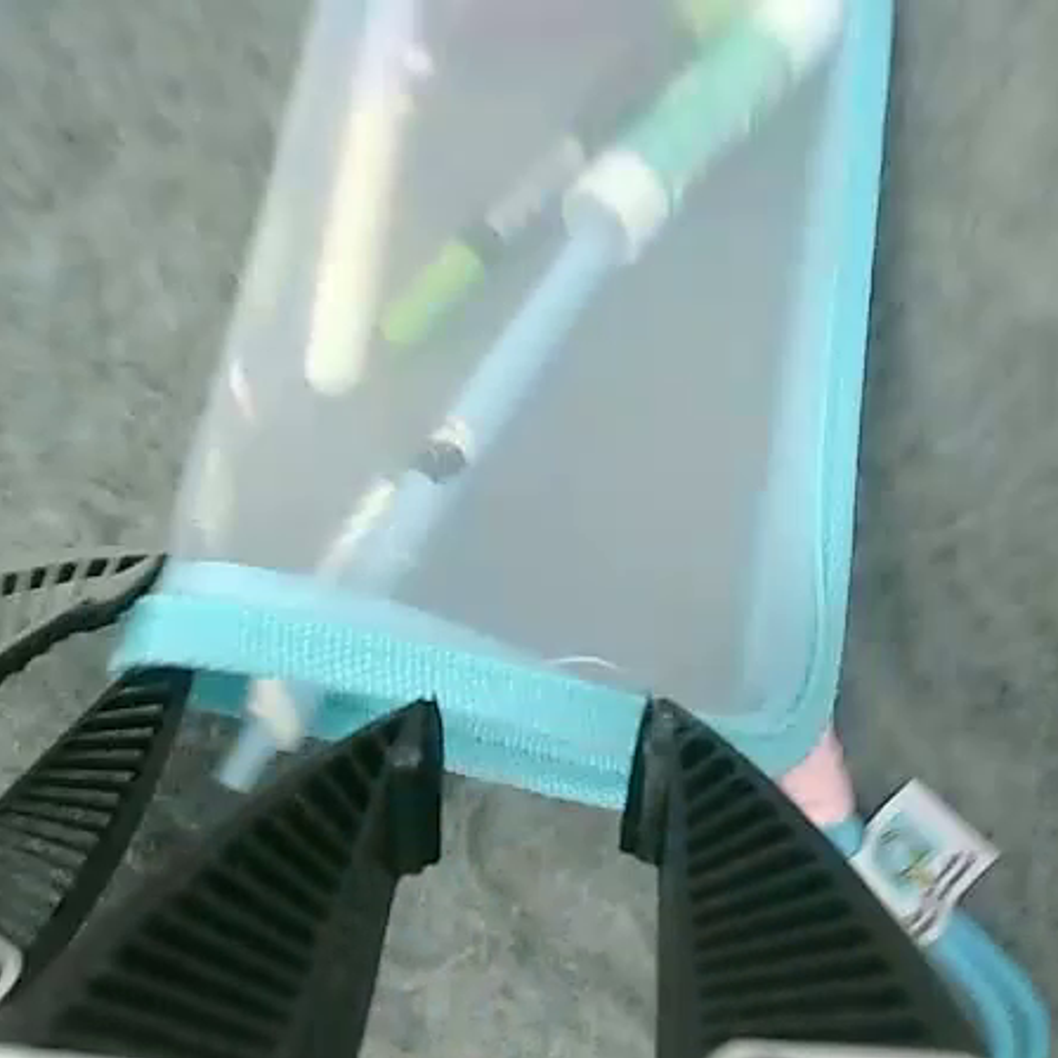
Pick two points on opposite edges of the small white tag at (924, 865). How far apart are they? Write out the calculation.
Real span: about 3.0 cm
Opposite edges: (871, 819), (960, 897)
Span in pixels = sqrt((960 - 871)^2 + (897 - 819)^2) = 118 px
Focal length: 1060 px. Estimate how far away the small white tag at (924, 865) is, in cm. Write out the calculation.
Distance = focal length * real span / span in pixels = 1060 * 3.0 / 118 = 26.9 cm
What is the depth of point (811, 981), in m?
0.09
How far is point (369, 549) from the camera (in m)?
0.25
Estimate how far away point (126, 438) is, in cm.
26.0
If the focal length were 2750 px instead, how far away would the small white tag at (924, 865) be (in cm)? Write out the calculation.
Distance = focal length * real span / span in pixels = 2750 * 3.0 / 118 = 69.9 cm
